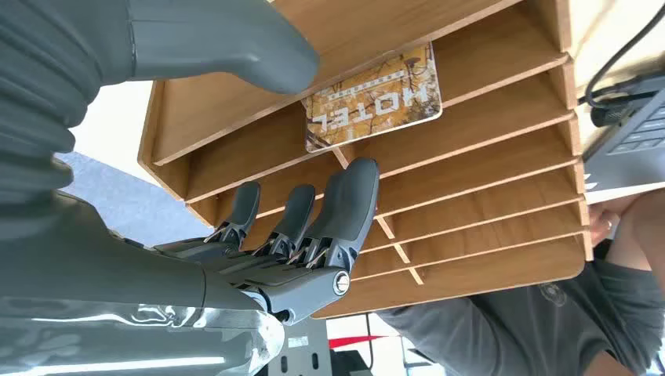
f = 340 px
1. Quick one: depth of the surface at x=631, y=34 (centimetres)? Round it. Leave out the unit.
23
